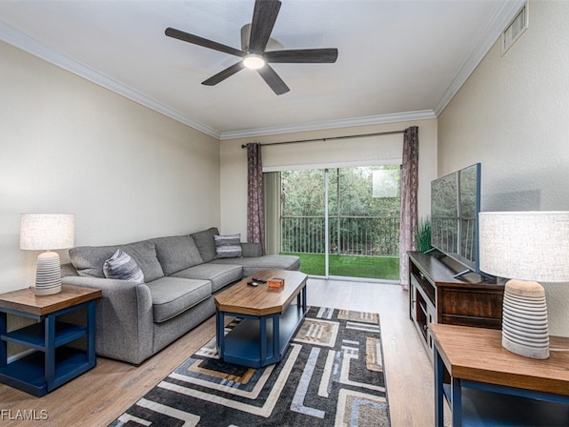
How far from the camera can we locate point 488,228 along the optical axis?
3.95 feet

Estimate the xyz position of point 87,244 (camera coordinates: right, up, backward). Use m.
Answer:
(-2.01, -0.32, -2.72)

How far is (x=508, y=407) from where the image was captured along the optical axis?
4.01 ft

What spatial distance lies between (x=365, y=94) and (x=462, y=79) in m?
1.03

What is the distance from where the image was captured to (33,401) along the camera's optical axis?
1.75 m

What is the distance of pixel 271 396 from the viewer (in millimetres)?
1795

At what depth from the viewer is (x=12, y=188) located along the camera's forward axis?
214cm

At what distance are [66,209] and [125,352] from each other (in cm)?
145

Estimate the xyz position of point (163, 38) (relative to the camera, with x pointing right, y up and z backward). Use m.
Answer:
(-1.02, 1.47, -2.25)

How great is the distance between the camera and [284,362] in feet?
7.13

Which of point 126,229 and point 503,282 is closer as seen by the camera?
point 503,282

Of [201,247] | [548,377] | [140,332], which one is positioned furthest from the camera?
[201,247]

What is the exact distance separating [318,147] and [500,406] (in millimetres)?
3959

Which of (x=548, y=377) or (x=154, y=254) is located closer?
(x=548, y=377)

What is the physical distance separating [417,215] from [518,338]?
3.15 m

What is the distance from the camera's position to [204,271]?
11.1ft

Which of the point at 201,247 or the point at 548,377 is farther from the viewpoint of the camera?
the point at 201,247

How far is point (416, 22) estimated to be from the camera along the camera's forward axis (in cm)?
208

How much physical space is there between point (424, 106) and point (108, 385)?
4.69 m

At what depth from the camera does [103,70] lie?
2.73 metres

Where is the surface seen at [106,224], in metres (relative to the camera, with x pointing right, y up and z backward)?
(-1.96, -0.12, -2.93)

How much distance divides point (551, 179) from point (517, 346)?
992 millimetres

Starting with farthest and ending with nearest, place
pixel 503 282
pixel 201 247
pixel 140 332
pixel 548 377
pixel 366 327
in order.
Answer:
pixel 201 247
pixel 366 327
pixel 140 332
pixel 503 282
pixel 548 377
